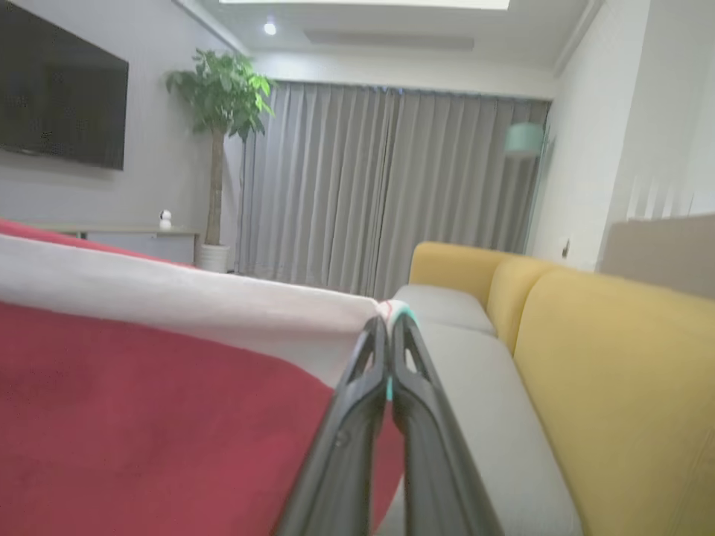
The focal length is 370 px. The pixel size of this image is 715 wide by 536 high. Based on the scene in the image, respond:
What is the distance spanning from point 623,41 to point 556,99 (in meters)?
1.55

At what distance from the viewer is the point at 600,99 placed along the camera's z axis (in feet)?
6.35

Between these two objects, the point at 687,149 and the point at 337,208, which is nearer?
the point at 687,149

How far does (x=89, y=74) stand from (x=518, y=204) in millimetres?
3381

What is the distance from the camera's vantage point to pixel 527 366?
1163 millimetres

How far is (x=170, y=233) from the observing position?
2768 mm

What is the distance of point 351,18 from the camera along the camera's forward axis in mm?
3218

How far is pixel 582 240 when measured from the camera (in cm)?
181.9

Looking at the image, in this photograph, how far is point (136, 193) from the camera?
291.8 cm

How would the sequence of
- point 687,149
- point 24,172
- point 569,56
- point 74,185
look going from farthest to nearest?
1. point 569,56
2. point 74,185
3. point 24,172
4. point 687,149

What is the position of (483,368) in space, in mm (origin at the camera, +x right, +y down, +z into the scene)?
(372, 298, 1039)

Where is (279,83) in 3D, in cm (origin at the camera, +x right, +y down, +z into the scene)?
(-79.6, -189.8, 400.9)

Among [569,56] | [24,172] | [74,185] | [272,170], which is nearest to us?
[24,172]

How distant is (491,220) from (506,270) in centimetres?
167.8

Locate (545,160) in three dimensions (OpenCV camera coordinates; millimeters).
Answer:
(1646, -943, 3165)

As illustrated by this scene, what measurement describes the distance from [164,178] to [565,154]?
3.08 metres

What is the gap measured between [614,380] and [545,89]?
138.12 inches

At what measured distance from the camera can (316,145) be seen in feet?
12.95

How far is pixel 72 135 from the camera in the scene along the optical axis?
7.600ft

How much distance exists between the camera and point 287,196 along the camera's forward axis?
4063 mm

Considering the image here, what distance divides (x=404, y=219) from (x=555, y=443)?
311.4 cm

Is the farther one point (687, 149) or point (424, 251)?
point (424, 251)

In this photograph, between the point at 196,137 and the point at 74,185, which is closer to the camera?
the point at 74,185
